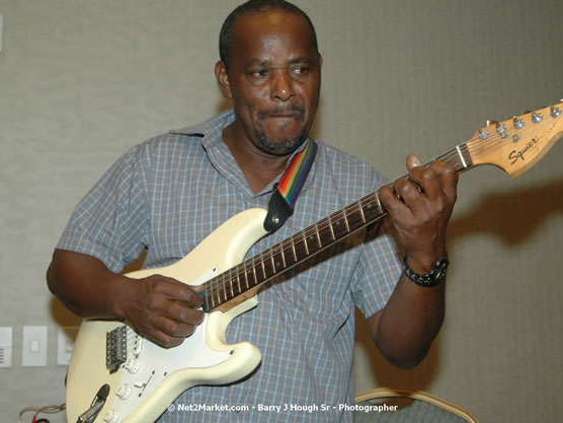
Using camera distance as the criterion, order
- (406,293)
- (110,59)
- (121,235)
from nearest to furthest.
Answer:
(406,293) < (121,235) < (110,59)

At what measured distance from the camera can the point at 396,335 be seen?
138 cm

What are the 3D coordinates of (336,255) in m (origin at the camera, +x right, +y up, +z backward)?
(0.14, -0.11, -1.47)

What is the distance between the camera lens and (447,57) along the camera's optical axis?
2.57 m

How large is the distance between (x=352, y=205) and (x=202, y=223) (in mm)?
418

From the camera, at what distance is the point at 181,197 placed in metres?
1.50

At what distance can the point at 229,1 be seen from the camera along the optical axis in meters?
2.35

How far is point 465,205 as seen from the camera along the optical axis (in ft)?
8.41

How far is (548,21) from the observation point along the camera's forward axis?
2.69 m

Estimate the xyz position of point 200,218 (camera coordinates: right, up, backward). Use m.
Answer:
(-0.20, -0.02, -1.47)

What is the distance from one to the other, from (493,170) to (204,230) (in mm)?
1610

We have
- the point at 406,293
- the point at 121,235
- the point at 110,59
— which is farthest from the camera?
the point at 110,59

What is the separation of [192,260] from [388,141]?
133 centimetres

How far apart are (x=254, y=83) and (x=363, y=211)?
1.58 ft

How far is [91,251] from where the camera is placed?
148cm

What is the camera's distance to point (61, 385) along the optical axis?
215cm

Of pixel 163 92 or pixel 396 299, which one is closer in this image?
pixel 396 299

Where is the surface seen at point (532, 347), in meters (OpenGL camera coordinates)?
(1.09, -0.59, -2.56)

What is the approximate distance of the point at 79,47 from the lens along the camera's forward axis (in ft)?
7.31

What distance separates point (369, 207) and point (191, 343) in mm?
499

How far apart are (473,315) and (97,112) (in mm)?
1753

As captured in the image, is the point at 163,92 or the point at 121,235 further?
the point at 163,92

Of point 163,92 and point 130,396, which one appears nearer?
point 130,396
